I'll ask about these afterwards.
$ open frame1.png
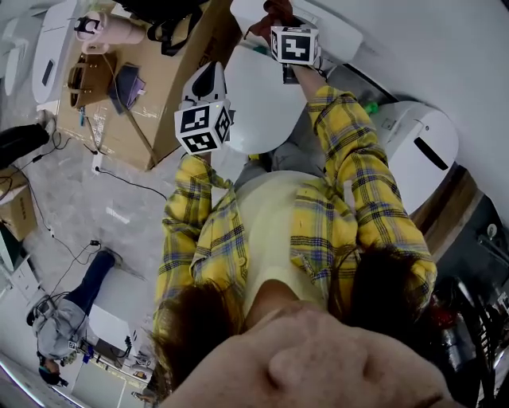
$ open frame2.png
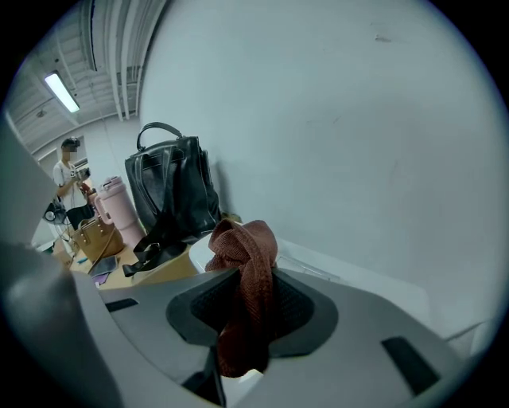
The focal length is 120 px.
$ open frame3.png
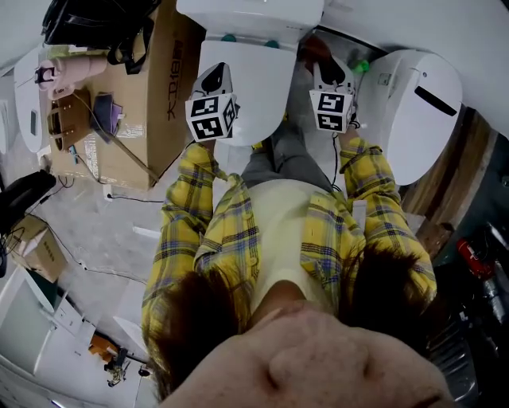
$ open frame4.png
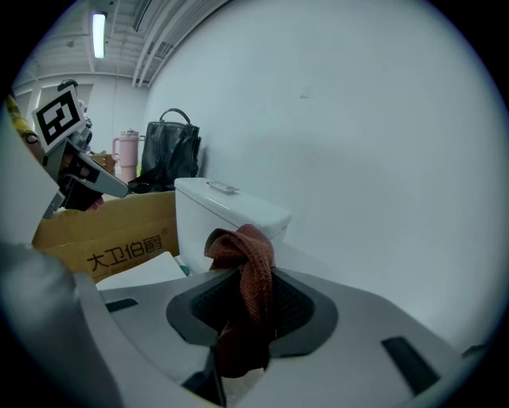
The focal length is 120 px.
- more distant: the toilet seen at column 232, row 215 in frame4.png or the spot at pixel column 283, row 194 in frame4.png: the spot at pixel column 283, row 194 in frame4.png
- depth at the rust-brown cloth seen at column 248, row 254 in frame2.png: 10 cm
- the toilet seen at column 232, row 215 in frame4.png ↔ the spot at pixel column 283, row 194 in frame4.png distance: 22 cm
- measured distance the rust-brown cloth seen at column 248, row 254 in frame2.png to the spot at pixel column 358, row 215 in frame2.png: 21 cm
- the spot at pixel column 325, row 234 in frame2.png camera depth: 23 cm
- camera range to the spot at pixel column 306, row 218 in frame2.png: 25 cm
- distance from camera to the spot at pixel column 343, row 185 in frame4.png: 27 cm
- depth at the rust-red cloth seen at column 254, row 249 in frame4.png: 10 cm
